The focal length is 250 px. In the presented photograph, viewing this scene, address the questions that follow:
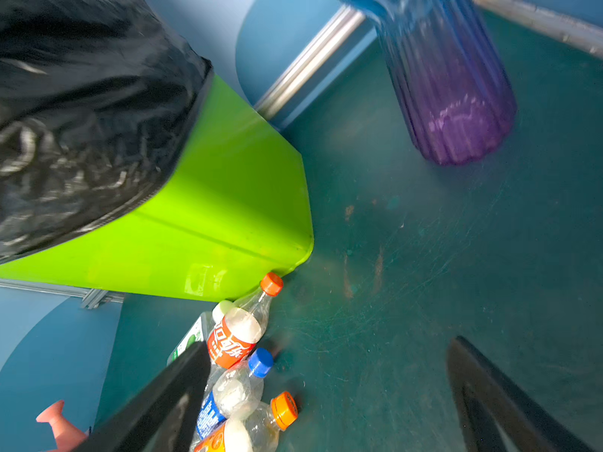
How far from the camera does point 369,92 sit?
1.384 ft

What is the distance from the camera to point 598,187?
0.191m

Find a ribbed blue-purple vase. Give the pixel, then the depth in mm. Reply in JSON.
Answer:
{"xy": [449, 98], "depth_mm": 205}

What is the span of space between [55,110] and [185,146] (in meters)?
0.095

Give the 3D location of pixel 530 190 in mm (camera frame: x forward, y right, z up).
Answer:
(223, 216, 31)

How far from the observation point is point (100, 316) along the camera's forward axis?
843 mm

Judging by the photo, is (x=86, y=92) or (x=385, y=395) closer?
(x=86, y=92)

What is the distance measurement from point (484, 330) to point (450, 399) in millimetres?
64

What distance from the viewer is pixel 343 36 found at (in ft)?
1.336

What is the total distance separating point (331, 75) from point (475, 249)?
0.427m

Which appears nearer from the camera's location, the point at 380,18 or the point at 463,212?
the point at 380,18

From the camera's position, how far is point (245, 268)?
37.2cm

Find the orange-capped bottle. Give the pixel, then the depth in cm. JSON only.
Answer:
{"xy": [269, 423], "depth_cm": 31.0}

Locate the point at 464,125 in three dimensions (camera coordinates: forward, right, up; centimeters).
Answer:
(22.2, 15.4, 8.9)

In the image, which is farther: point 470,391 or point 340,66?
point 340,66

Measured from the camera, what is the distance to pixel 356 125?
1.366 ft

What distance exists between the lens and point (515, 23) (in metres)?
0.280

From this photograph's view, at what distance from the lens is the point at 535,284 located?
0.203 meters

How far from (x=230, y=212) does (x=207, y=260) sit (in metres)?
0.083
